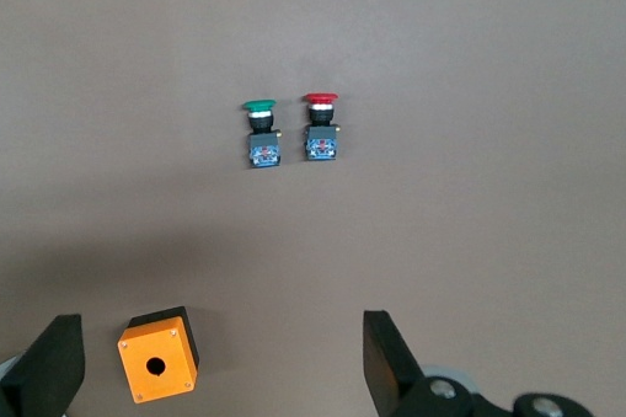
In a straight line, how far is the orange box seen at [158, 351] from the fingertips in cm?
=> 43.0 centimeters.
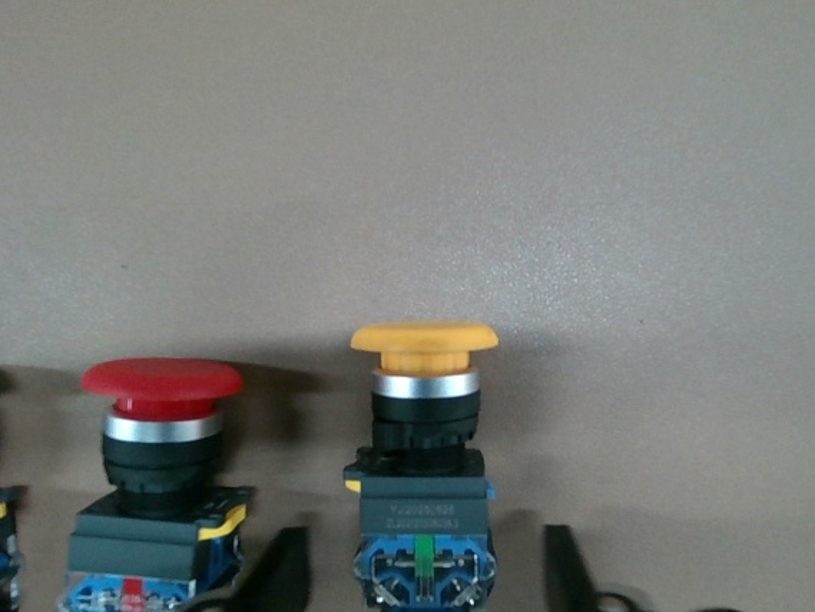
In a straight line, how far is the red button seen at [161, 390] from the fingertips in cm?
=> 8.5 centimeters.
